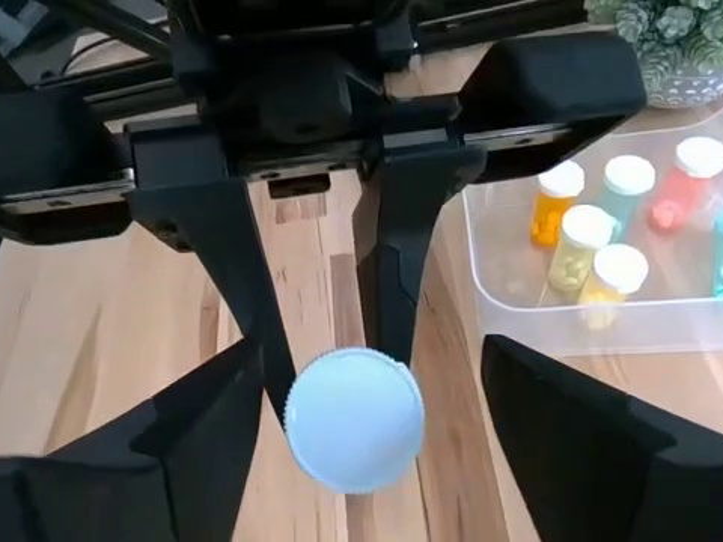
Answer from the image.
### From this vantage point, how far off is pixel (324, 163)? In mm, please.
About 140mm.

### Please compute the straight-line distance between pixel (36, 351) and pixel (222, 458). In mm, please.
About 371mm.

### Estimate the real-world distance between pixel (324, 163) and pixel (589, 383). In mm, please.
About 90mm.

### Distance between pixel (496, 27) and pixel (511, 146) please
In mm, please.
About 383mm.

